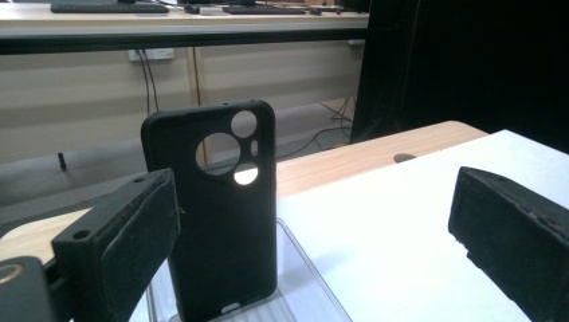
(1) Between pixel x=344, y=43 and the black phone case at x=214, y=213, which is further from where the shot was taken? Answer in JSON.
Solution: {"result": "pixel x=344, y=43"}
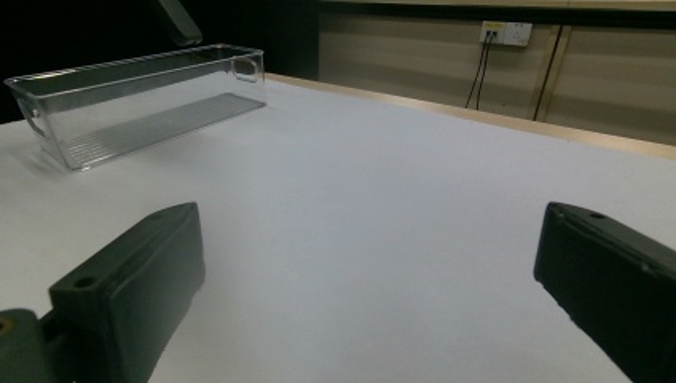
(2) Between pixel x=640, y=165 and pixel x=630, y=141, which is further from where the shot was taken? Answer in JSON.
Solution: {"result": "pixel x=630, y=141"}
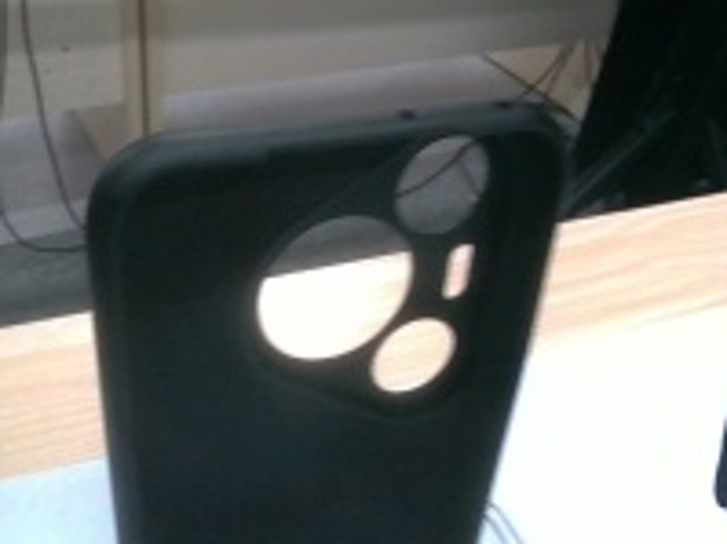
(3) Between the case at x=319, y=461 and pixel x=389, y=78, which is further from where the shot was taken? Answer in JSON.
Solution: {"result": "pixel x=389, y=78"}
